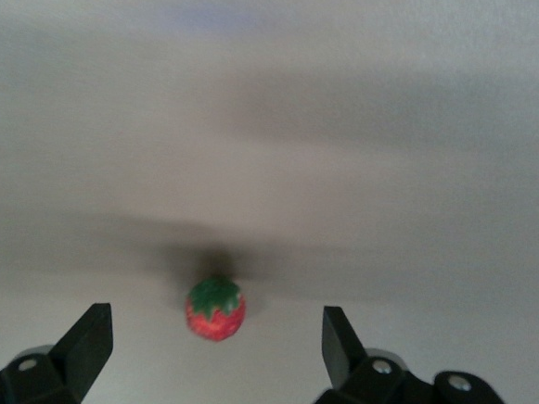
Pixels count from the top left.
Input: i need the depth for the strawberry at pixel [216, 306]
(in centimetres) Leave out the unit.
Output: 17.8
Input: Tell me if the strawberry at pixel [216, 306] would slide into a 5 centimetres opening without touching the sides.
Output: yes
